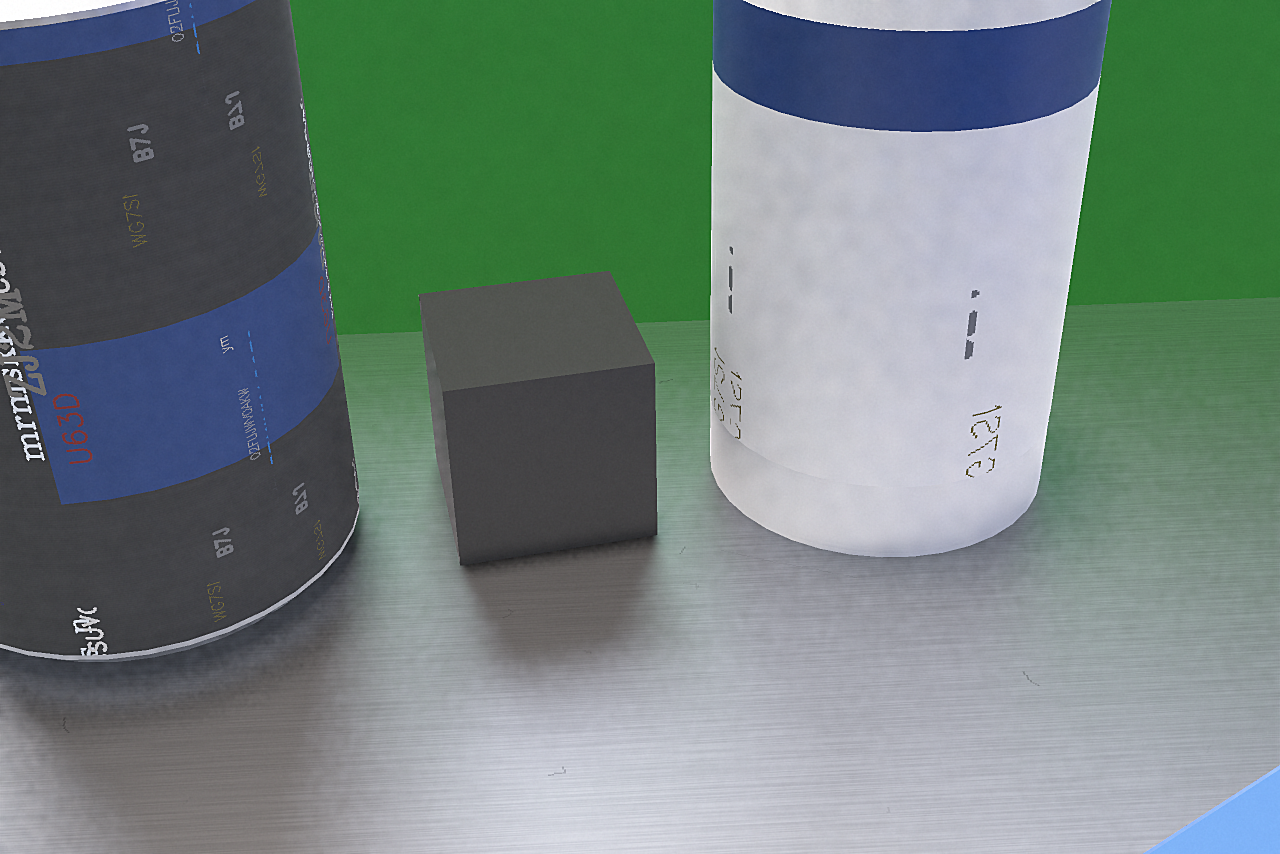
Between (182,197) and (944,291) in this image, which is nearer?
(182,197)

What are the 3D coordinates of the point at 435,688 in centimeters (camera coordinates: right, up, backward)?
(-3.2, -4.1, -24.0)

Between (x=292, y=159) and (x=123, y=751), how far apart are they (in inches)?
3.66

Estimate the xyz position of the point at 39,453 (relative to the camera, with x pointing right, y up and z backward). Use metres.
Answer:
(-0.087, -0.004, -0.220)

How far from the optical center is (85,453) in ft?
0.724

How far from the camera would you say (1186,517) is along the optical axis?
275 millimetres

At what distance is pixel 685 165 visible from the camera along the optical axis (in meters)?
0.618

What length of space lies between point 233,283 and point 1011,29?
11.8 centimetres

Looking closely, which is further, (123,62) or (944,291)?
(944,291)

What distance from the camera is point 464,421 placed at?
0.251 metres

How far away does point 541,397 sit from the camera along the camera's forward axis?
252 mm

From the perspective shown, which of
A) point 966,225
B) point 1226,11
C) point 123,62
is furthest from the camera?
point 1226,11

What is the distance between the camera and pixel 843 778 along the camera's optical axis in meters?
0.222

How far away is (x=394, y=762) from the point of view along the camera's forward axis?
226 mm

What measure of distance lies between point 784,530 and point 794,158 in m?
0.071

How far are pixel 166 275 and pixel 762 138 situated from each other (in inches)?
3.62

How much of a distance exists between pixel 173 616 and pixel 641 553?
0.080 metres

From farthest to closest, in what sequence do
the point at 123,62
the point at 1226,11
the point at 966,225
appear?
the point at 1226,11 > the point at 966,225 > the point at 123,62

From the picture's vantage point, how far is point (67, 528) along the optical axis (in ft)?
0.745

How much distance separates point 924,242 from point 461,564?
9.7 cm

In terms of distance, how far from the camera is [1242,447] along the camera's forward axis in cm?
29.4

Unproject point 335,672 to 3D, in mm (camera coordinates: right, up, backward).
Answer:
(-49, -39, -243)
